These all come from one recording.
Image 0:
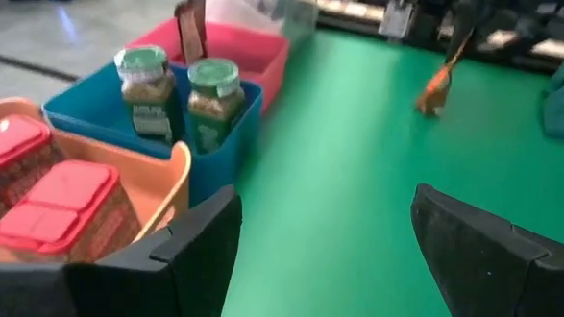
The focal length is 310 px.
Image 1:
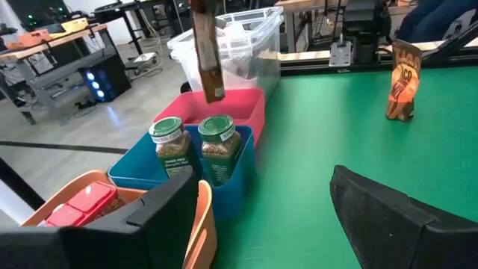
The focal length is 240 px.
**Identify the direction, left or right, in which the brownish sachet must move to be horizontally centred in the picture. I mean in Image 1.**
Left.

